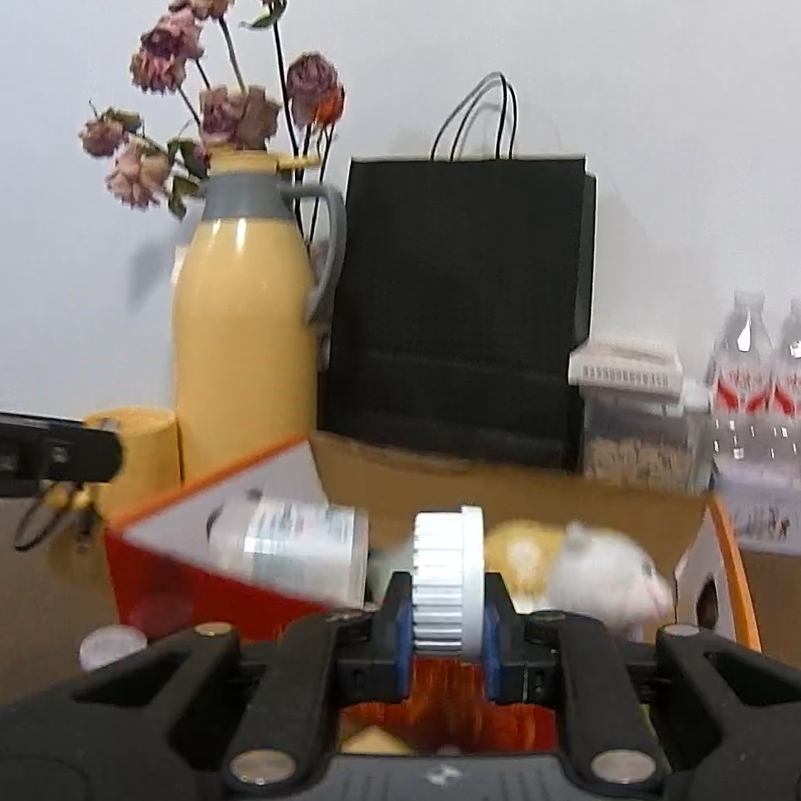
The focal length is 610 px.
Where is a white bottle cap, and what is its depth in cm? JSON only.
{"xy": [104, 645], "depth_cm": 28.4}
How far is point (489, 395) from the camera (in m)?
0.579
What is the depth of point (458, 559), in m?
0.126
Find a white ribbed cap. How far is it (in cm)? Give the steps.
Position in the image: (447, 541)
Edge pixels: (413, 583), (484, 583)
Size in the image = 484 − 413 = 71 px
Actual size ≈ 1.4 cm
Distance = focal length × actual size ÷ size in the image = 610 × 1.4 ÷ 71 = 12.0 cm
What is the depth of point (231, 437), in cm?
51.3
